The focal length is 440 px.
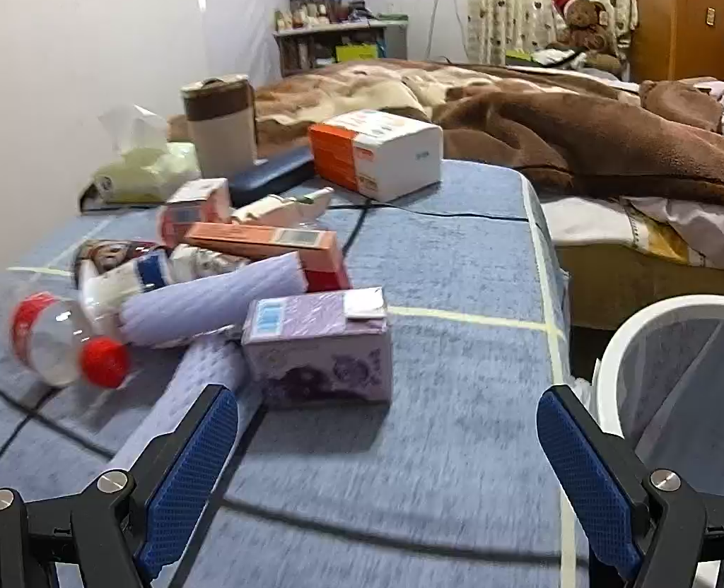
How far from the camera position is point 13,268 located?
404 mm

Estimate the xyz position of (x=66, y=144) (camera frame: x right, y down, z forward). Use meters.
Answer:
(-1.057, -0.517, 1.226)

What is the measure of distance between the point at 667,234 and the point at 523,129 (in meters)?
0.312

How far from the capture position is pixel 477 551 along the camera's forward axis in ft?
0.510

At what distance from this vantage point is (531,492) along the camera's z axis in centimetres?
17.5

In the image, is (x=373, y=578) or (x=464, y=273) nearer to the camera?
(x=373, y=578)

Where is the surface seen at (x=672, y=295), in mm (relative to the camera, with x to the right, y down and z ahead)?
(493, 6, 570)

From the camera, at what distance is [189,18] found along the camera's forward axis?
160.9cm

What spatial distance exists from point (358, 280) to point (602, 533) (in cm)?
26.9

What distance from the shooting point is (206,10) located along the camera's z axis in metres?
1.692

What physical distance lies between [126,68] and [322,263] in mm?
1681

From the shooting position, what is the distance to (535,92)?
0.701 metres

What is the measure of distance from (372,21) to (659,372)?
2474 mm

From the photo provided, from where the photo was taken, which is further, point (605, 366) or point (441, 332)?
point (441, 332)

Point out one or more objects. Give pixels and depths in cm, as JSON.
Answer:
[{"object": "brown blanket", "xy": [641, 142], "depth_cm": 56.3}, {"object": "orange box", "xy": [266, 237], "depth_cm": 27.3}, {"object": "purple carton", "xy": [323, 350], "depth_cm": 20.8}, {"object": "orange-and-white box", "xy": [376, 153], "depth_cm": 40.7}]

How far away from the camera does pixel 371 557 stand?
159 millimetres

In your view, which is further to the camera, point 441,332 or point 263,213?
point 263,213

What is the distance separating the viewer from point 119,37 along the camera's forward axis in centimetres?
129.7
